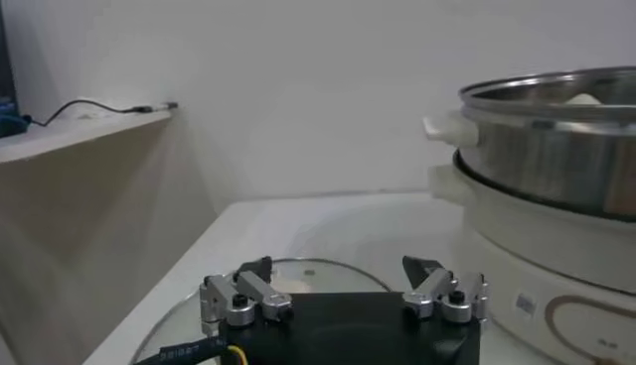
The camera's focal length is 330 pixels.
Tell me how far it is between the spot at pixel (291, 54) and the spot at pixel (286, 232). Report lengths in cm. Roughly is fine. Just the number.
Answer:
33
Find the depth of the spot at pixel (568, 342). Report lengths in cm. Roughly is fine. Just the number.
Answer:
25
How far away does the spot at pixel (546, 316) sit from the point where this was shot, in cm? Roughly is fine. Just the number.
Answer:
26
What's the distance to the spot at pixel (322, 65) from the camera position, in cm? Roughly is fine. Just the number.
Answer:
60
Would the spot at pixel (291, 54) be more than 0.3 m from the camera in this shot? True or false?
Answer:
True.
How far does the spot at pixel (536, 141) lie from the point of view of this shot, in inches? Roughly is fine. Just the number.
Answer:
9
